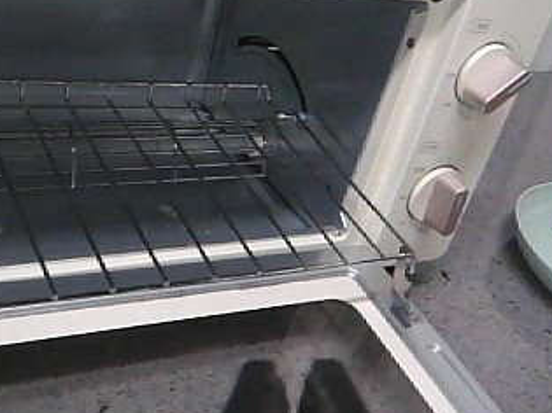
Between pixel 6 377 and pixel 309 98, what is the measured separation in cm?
25.1

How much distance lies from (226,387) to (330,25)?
0.222 m

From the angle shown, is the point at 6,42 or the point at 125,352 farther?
the point at 6,42

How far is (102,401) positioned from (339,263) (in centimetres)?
14.4

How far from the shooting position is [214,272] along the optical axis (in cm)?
42.7

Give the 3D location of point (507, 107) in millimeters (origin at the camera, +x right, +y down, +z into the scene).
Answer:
(126, -54, 465)

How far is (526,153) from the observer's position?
75.7 centimetres

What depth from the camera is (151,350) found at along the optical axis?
1.407 ft

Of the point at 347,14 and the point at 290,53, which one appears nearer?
the point at 347,14

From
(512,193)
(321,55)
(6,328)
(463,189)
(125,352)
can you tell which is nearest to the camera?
(6,328)

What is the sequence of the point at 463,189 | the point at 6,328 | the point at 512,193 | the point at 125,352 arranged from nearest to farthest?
the point at 6,328 → the point at 125,352 → the point at 463,189 → the point at 512,193

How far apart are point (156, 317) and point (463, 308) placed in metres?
0.217

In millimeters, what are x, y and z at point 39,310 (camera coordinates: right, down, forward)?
(-101, 45, 376)

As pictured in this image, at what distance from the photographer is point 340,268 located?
1.515ft

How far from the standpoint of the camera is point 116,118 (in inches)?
22.76

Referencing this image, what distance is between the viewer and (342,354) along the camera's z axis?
45.2 centimetres

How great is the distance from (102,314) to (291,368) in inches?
4.23

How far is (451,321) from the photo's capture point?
518 millimetres

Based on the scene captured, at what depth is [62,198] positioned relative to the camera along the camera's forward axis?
1.598 ft

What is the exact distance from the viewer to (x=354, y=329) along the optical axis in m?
0.444

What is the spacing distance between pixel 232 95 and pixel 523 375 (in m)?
0.270

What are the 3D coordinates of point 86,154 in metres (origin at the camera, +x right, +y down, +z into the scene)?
(-0.117, -0.032, 0.537)

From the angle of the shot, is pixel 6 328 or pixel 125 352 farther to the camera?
pixel 125 352
